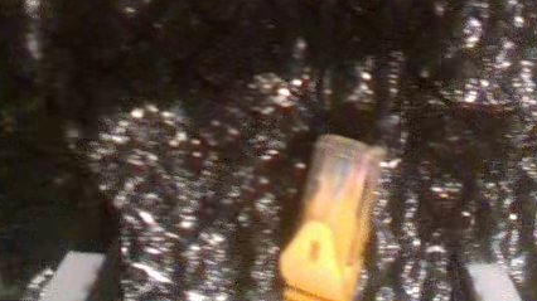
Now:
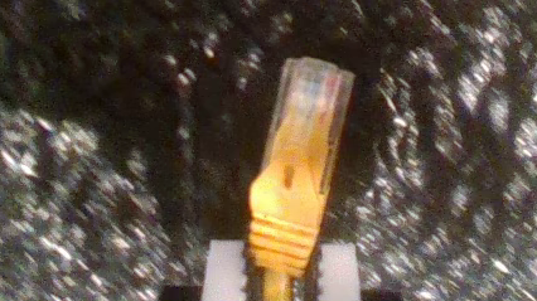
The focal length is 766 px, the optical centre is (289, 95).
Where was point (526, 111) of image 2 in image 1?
out of view
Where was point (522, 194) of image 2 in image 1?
out of view
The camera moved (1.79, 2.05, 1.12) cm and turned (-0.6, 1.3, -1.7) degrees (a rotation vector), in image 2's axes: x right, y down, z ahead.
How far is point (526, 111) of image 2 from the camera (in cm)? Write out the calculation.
Match in image 1: out of view, so can't triangulate
Depth ≈ 14.7 cm
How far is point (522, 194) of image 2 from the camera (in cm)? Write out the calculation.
Match in image 1: out of view, so can't triangulate
Depth ≈ 15.6 cm
